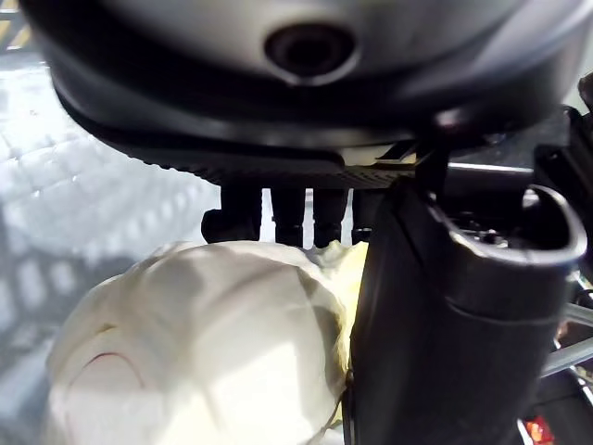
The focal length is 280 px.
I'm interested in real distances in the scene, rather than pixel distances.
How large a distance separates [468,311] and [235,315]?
6.3cm

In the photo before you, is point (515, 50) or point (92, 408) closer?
point (515, 50)

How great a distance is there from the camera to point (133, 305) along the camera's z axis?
0.286 feet

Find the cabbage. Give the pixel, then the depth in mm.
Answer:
(194,343), 78 mm

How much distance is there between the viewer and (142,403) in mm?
75

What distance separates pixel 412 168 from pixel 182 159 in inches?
2.11

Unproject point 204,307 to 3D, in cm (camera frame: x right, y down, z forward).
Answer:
(-3.1, 2.1, 8.3)

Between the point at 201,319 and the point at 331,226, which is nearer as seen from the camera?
the point at 201,319

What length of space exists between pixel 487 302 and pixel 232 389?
0.069 meters

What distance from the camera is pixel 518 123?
49mm

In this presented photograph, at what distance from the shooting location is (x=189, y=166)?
6.8 centimetres

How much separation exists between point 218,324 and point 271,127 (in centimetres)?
5.8

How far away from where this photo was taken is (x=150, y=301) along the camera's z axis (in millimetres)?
86

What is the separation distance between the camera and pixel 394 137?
5.1 centimetres

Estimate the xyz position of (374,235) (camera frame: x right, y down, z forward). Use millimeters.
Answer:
(16, -1, 67)

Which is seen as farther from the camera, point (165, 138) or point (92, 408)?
point (92, 408)

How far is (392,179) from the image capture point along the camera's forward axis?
0.256 ft

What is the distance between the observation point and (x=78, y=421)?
7.8 centimetres
